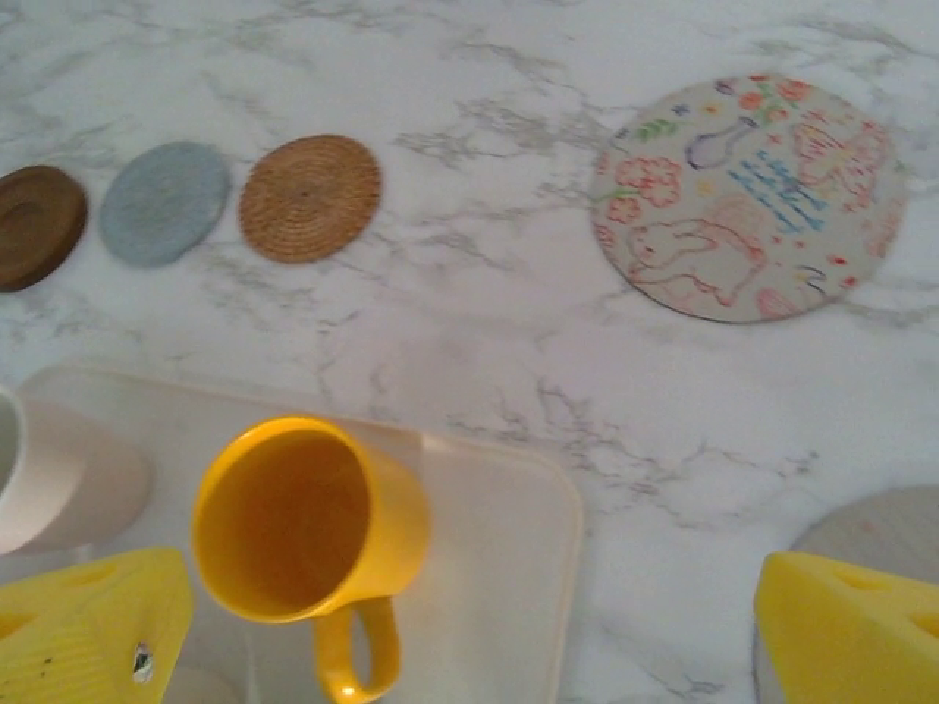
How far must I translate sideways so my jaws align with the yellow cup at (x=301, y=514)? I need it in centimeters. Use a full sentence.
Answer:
The lateral move that lines the hand up with the yellow cup at (x=301, y=514) is 9.4 centimeters to the left.
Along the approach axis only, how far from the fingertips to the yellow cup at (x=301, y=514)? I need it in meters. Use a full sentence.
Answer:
The yellow cup at (x=301, y=514) lies ahead of the gripper tips, along the gripper axis, by 0.179 meters.
